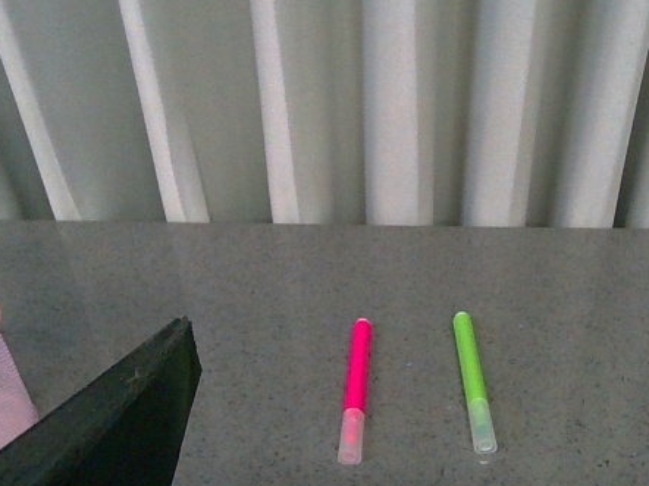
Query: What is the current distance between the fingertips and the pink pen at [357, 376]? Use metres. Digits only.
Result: 0.353
